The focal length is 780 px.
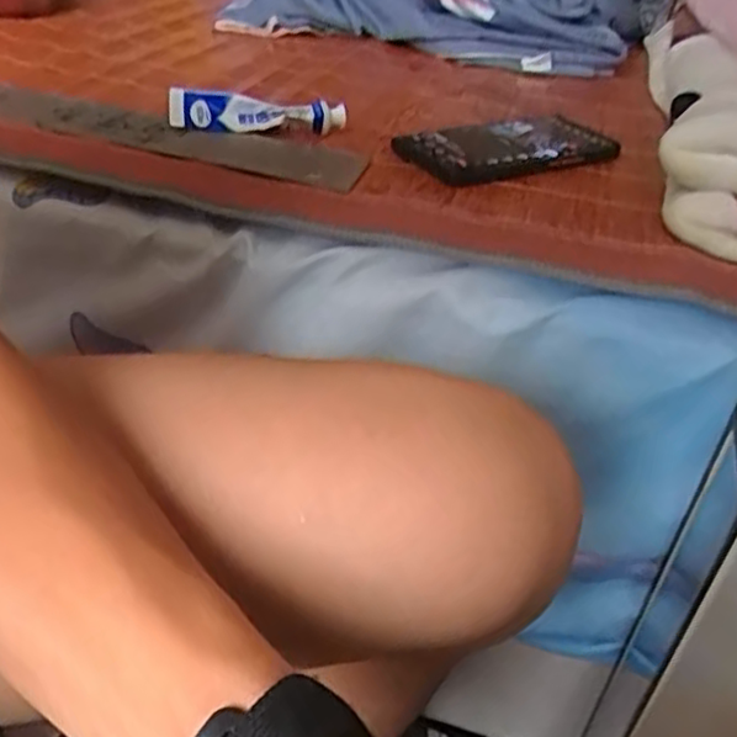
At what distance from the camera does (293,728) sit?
18.8cm

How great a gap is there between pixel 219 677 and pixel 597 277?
311mm

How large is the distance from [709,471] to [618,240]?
0.146 meters

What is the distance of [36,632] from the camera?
22.2cm

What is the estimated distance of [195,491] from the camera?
28.7 centimetres

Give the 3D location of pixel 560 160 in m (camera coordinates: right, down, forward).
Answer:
(0.139, -0.150, 0.563)

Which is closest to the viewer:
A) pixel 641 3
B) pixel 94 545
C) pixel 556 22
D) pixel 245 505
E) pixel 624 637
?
pixel 94 545

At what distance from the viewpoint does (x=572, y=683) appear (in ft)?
1.996

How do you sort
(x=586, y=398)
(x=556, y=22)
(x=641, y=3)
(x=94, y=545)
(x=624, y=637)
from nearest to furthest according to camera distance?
(x=94, y=545) < (x=586, y=398) < (x=624, y=637) < (x=556, y=22) < (x=641, y=3)

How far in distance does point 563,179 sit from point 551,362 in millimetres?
171

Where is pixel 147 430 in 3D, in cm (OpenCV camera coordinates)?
(-8.6, 2.4, 30.2)

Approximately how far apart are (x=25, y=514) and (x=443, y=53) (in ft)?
2.362

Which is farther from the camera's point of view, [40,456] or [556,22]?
[556,22]

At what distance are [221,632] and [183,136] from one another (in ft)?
1.412

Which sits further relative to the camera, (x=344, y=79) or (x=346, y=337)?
(x=344, y=79)

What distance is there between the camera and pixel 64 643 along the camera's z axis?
0.713 feet

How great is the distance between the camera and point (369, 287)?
1.504 feet

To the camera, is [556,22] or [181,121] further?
[556,22]

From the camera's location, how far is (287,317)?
46.5cm

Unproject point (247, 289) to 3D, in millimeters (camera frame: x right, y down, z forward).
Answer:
(-73, -48, 471)

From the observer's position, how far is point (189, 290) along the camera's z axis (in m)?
0.492

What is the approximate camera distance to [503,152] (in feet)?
1.829

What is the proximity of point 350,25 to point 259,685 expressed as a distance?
31.45 inches
